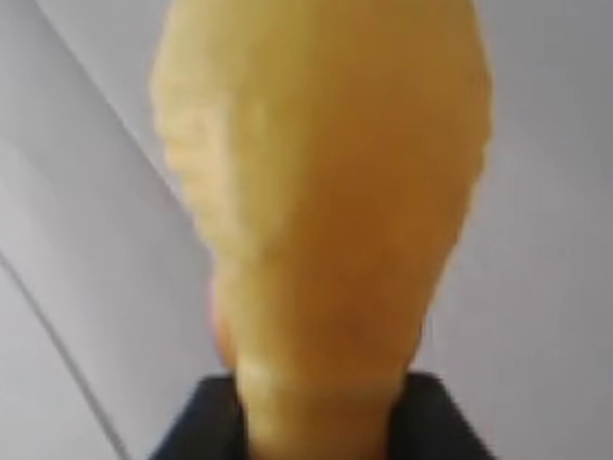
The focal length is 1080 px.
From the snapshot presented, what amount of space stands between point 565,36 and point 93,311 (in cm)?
24.3

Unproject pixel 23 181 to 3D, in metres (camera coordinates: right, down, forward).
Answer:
(-0.127, -0.022, 0.487)

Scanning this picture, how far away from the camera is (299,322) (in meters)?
0.100

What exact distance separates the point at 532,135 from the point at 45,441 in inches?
10.94

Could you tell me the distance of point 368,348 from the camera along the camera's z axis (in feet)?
0.335

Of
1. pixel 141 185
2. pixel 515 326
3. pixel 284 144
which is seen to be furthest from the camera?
pixel 141 185

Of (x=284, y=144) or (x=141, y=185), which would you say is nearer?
(x=284, y=144)

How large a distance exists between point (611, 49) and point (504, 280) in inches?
3.87

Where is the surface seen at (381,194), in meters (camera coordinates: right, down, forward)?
(0.007, -0.003, 0.099)

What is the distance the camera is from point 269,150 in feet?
0.319

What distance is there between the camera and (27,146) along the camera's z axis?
1.577 ft

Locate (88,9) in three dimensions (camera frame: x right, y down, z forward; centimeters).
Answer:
(-9.1, -9.2, 45.1)

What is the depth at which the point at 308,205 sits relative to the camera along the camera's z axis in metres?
0.097

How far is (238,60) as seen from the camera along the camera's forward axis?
99 mm

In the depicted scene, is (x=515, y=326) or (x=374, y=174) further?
(x=515, y=326)

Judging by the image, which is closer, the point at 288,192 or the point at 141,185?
the point at 288,192

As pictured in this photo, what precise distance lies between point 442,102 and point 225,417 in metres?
0.036

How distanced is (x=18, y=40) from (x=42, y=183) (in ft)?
0.209

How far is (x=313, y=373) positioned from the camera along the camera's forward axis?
10.2 centimetres

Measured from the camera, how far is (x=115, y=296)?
0.488 metres

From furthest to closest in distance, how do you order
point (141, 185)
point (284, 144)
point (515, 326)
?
point (141, 185) → point (515, 326) → point (284, 144)

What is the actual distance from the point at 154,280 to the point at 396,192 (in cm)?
38.6

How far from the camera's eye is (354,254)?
0.326 ft
